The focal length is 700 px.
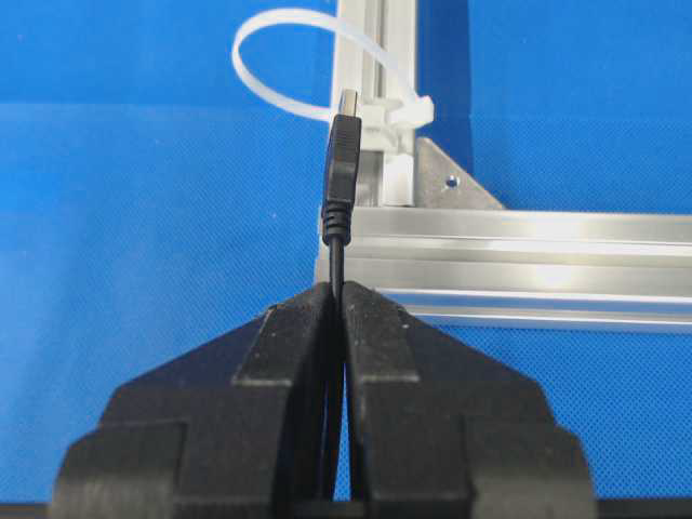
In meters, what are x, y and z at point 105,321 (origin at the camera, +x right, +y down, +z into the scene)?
(-0.081, 0.018, 0.241)

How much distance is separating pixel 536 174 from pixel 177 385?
20.5 centimetres

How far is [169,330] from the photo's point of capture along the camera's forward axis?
0.238 m

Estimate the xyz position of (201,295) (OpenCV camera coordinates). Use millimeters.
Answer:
(-48, 9, 243)

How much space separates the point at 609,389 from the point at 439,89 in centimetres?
13.1

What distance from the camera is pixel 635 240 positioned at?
216 mm

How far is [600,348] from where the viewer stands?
0.748ft

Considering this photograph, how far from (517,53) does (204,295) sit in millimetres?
158

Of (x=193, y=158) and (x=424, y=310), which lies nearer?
(x=424, y=310)

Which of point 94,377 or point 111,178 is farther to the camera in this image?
point 111,178

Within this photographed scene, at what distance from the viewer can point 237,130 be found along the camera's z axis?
273mm

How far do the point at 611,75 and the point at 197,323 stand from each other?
186mm

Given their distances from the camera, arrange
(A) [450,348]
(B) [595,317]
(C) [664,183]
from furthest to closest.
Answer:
(C) [664,183] > (B) [595,317] > (A) [450,348]

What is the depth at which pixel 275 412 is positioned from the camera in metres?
0.076

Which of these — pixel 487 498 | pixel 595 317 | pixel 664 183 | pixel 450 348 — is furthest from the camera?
pixel 664 183

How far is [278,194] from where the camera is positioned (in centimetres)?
26.0

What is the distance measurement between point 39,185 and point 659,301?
0.220 m

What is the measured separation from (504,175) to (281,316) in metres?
0.160

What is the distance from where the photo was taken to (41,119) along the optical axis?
0.915 feet

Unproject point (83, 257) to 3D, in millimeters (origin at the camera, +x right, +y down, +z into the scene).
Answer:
(-92, -4, 252)

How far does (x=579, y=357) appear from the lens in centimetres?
22.7

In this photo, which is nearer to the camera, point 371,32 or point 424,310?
point 424,310

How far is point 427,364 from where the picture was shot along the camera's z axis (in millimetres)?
91
